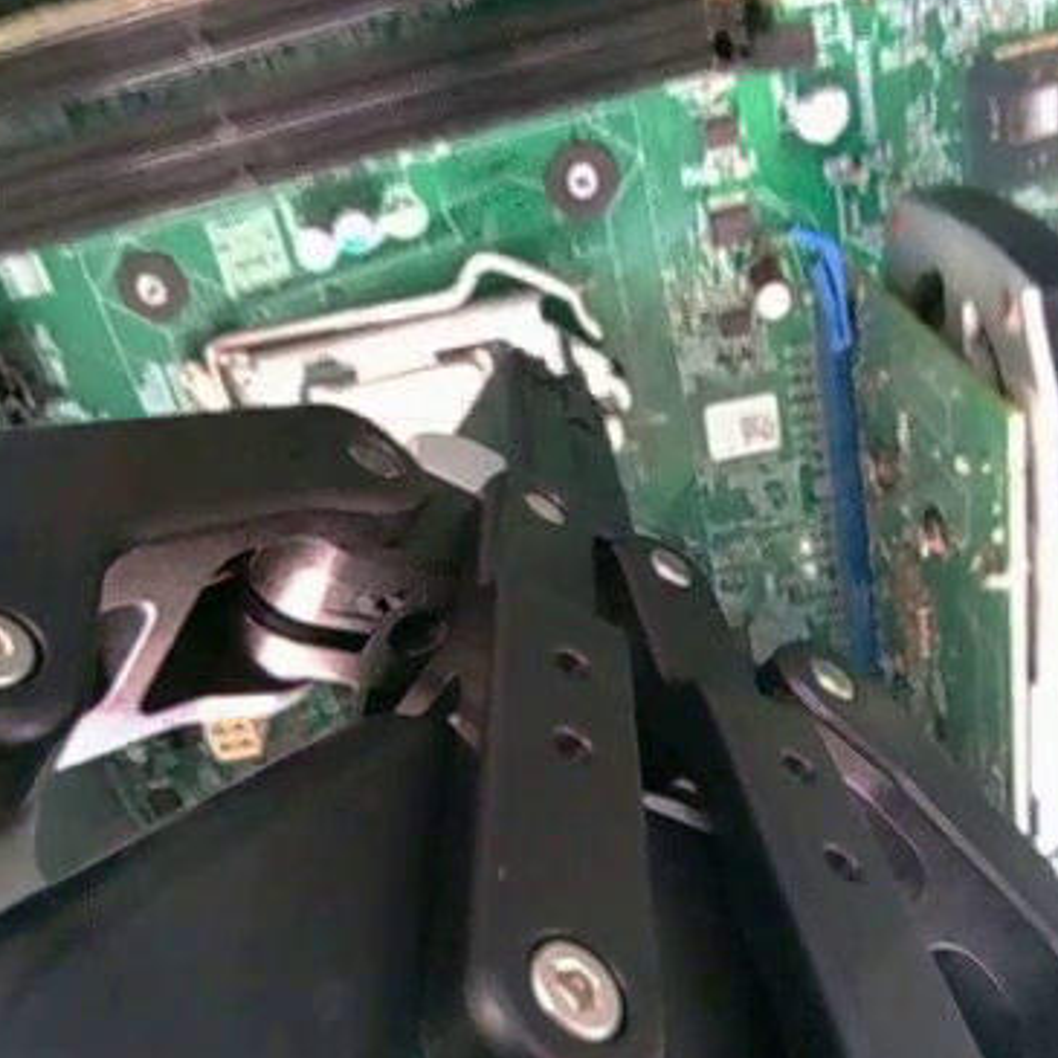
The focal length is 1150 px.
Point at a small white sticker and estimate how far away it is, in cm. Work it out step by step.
Position in the image: (737, 424)
Opposite edges: (705, 434), (777, 422)
Size in the image = √((777 - 705)² + (434 - 422)²) = 73 px
Physical size ≈ 1.3 cm
Depth = focal length · physical size / size in the image = 1150 · 1.3 / 73 = 20.5 cm
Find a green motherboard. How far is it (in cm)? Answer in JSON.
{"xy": [952, 15], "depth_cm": 17.4}
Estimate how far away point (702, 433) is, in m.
0.211
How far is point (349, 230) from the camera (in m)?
0.185
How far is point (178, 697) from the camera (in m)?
0.105
